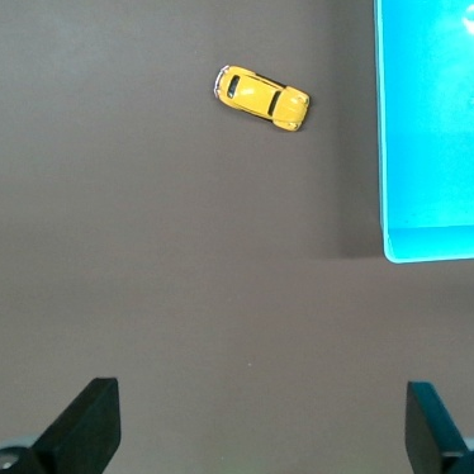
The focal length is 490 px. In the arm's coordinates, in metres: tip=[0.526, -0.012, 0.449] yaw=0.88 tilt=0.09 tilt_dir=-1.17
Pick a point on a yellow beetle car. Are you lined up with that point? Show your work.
Yellow beetle car: at (247, 91)
Where the gripper would land: (302, 191)
Error right in the image ≈ -0.060 m
Error up in the image ≈ 0.119 m
Image right, in the arm's axes = (cos(yaw), sin(yaw)) = (cos(0.88), sin(0.88)) = (0.637, 0.771)
Image up, in the arm's axes = (-sin(yaw), cos(yaw)) = (-0.771, 0.637)
Move = error right * image right + error up * image up = -0.060 * (0.637, 0.771) + 0.119 * (-0.771, 0.637) = (-0.130, 0.030) m
New position = tip + move = (0.526, -0.012) + (-0.130, 0.030) = (0.396, 0.018) m
Distance to move = sqrt((-0.130)^2 + 0.030^2) = 0.133 m
Lined up (within 0.02 m)? 0.133 >= 0.02, so no
